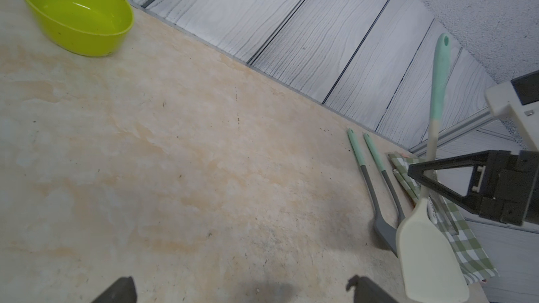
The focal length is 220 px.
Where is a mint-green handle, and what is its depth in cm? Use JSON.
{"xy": [350, 131], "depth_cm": 58.1}
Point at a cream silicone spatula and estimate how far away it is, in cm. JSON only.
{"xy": [432, 276], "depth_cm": 26.4}
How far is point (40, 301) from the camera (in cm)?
17.1
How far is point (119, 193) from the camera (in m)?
0.237
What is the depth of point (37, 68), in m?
0.253
